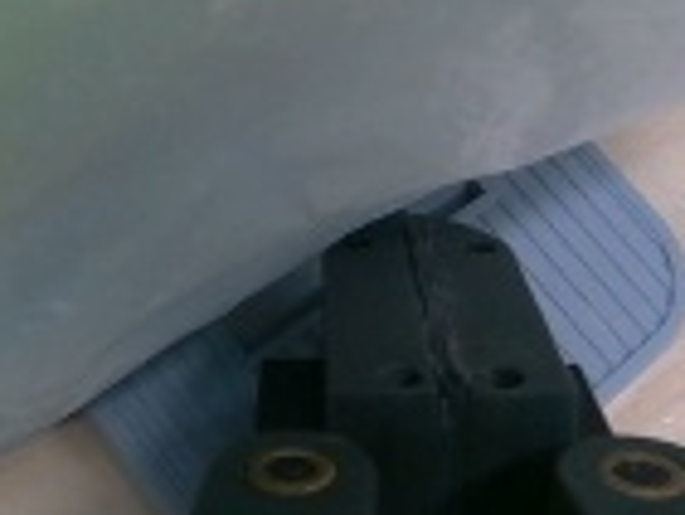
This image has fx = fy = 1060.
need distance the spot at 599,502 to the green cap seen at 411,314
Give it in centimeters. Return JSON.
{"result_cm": null}
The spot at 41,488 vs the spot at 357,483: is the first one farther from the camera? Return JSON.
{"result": true}
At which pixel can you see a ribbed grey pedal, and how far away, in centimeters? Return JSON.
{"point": [590, 245], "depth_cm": 11.0}
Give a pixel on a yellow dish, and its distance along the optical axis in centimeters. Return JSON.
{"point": null, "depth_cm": null}
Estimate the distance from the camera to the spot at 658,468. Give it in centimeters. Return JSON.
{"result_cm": 7.0}
